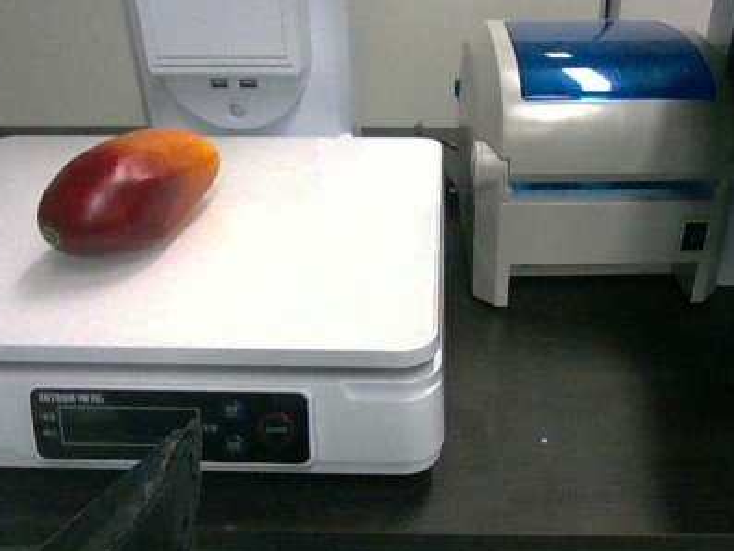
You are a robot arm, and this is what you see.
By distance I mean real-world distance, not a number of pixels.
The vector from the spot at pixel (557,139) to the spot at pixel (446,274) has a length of 14.7 cm.
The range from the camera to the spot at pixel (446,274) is 56.7 cm.
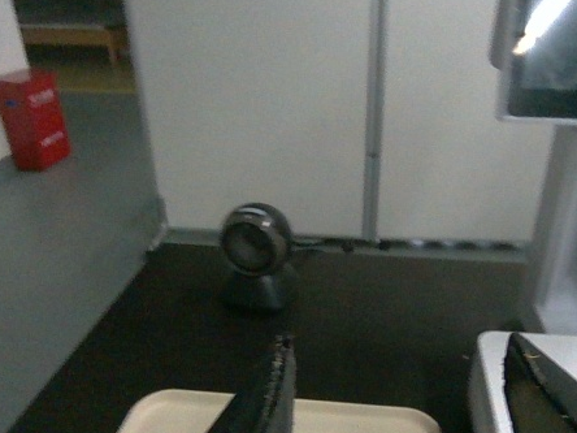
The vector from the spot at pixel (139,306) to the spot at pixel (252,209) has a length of 20.1 cm.
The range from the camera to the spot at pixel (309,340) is 61.8 cm.
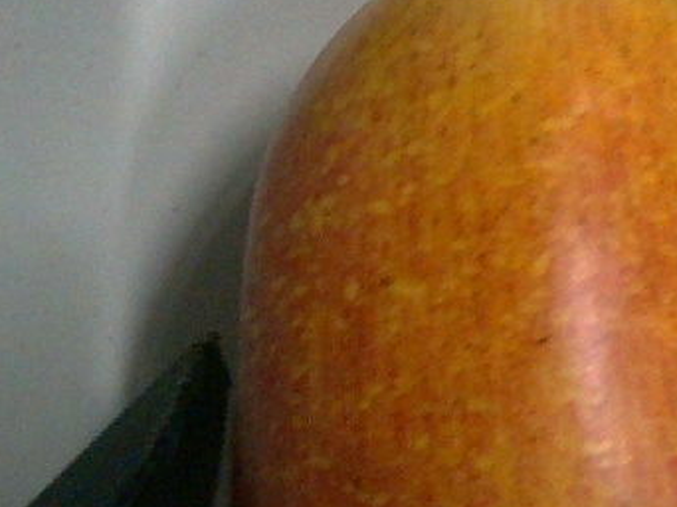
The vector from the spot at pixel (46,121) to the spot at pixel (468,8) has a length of 7.5 cm.
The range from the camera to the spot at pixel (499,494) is 6.1 cm.
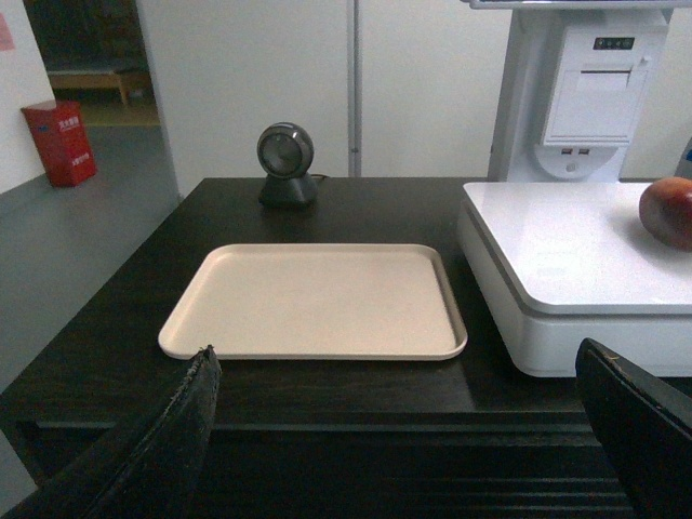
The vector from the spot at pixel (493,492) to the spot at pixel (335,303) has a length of 24.1 cm.
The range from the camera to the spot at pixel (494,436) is 36.4 cm.
